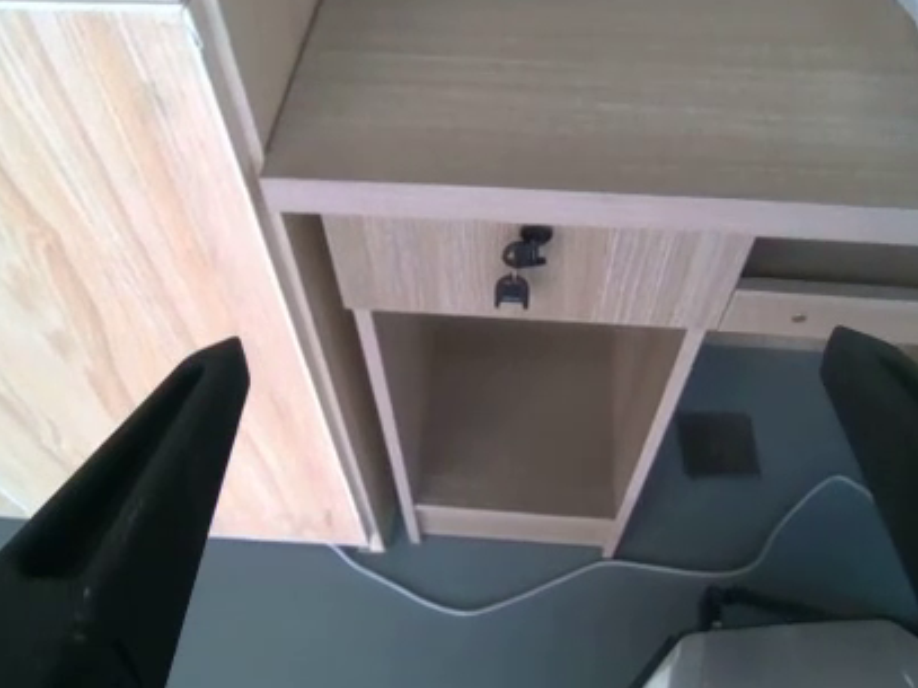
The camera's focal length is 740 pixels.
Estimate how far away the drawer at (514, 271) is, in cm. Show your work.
Real size ≈ 29.6 cm
Edge pixels: (335, 264), (734, 281)
Size in pixels = √((734 − 335)² + (281 − 264)²) = 399 px
Depth = focal length × real size ÷ size in pixels = 740 × 29.6 ÷ 399 = 54.9 cm
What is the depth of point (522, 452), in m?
1.048
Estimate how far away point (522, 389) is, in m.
1.101
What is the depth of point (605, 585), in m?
1.066
